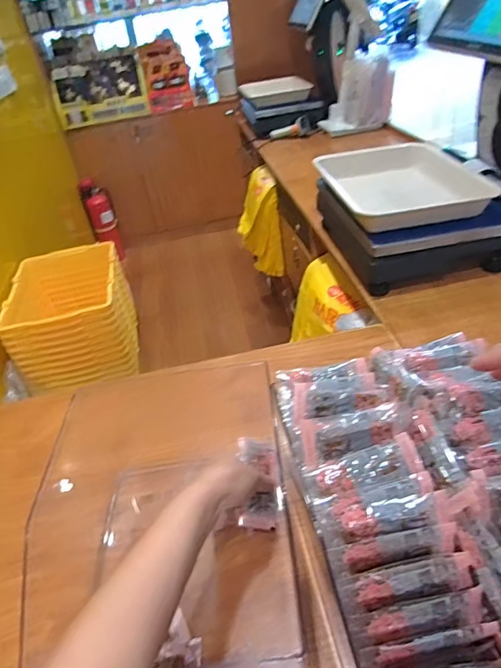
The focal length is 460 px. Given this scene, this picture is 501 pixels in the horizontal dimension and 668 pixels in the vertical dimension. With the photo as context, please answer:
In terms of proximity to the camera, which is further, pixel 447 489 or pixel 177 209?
pixel 177 209

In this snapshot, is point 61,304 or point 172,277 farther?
point 172,277

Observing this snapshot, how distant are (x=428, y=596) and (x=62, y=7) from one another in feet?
9.124

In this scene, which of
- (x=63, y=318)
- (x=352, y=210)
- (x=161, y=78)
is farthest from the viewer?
(x=161, y=78)

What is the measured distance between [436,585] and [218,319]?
73.54 inches

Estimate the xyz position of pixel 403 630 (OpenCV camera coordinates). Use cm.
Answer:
(9.9, 19.3, 29.7)

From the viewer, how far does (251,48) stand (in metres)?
1.952

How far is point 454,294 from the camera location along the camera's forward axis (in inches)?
31.57

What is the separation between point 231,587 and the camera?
469 mm

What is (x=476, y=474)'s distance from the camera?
34.6cm

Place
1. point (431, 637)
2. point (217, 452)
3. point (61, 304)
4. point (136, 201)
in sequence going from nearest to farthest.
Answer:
point (431, 637)
point (217, 452)
point (61, 304)
point (136, 201)

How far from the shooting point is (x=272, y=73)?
196.2 cm

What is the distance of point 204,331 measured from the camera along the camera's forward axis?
82.42 inches

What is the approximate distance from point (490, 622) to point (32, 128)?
2671mm

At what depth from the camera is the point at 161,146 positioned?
258.9cm

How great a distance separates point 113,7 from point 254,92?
3.167 feet

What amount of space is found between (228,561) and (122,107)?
2.532 m

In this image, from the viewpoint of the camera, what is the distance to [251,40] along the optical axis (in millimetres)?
1937

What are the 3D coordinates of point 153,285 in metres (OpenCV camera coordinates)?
(-0.530, -0.264, 2.489)

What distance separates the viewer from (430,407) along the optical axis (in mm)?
395

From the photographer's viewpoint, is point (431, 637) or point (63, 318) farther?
point (63, 318)

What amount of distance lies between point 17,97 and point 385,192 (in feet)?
6.938

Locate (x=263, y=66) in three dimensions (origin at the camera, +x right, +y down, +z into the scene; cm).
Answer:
(5.4, -115.7, 197.3)
